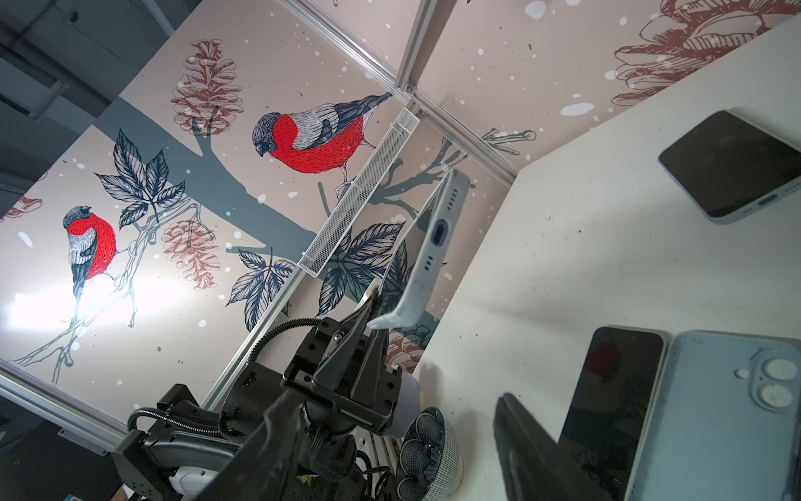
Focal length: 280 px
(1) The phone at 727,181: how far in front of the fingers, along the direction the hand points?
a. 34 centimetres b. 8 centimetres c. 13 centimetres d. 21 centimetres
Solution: d
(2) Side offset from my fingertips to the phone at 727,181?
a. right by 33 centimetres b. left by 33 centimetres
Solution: a
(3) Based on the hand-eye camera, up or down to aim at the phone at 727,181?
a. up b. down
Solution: a
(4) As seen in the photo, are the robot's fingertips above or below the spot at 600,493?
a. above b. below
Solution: a
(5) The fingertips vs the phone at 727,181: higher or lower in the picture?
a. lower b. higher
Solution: a
